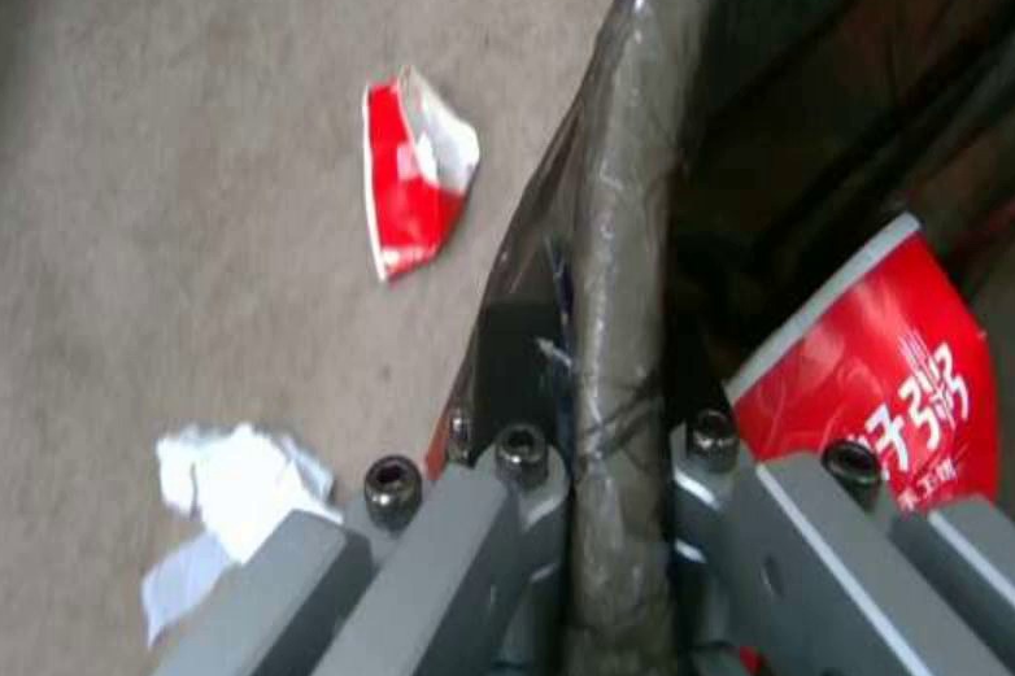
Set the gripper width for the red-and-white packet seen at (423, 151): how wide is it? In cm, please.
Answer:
Just about 10.1 centimeters.
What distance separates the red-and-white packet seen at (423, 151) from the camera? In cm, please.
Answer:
Around 55.3 centimeters.
